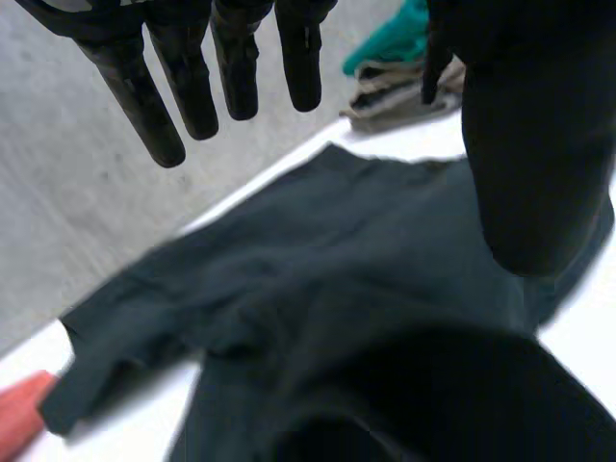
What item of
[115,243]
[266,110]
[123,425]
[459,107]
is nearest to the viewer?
[123,425]

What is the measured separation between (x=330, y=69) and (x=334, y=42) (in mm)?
72

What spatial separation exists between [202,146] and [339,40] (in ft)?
1.580

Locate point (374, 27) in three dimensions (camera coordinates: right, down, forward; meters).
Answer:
(0.182, -0.573, 1.040)

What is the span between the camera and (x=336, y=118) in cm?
96.4

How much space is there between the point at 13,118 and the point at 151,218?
0.810 ft

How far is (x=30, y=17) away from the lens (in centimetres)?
56.9

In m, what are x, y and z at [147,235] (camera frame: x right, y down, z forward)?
(-0.294, 0.002, 0.687)

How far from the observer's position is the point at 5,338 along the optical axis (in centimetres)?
56.4

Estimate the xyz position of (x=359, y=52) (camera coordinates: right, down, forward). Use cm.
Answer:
(7.8, -28.3, 58.4)

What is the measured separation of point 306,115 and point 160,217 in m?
0.422

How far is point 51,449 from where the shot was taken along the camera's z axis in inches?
11.43

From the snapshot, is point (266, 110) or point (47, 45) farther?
point (266, 110)

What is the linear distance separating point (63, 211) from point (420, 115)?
58.1 centimetres

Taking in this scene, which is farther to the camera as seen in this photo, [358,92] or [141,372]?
[358,92]

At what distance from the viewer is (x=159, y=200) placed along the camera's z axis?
69.8 centimetres

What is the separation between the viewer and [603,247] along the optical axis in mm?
229

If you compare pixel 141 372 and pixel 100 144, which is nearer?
pixel 141 372

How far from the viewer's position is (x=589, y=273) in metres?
0.218

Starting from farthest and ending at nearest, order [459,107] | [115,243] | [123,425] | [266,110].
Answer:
1. [266,110]
2. [115,243]
3. [459,107]
4. [123,425]

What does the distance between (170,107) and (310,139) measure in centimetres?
33.3

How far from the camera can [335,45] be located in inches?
37.47

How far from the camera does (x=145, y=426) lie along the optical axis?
0.865 ft
